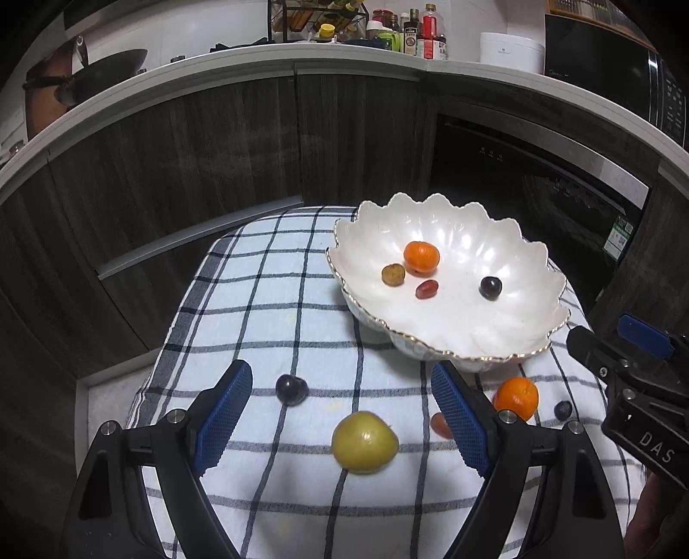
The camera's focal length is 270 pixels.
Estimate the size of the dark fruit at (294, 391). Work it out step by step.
Actual size ≈ 2.8 cm
Edge pixels: (275, 386), (307, 395)
Size in pixels = √((307 − 275)² + (395 − 386)²) = 33 px
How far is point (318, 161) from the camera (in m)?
0.600
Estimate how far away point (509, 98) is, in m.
0.383
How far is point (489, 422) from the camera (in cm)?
6.7
